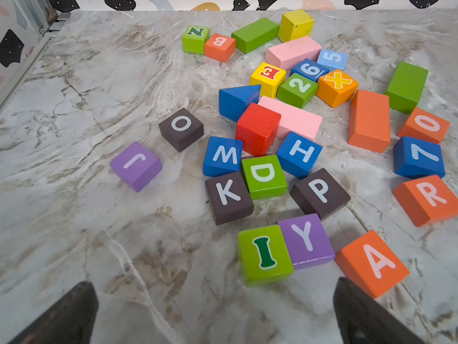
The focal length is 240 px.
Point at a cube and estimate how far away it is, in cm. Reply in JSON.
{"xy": [431, 204], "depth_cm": 17.0}
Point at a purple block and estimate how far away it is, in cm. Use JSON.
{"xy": [136, 166], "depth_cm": 19.2}
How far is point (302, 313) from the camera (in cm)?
14.7
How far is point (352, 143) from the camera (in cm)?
21.7
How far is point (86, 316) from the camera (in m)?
0.089
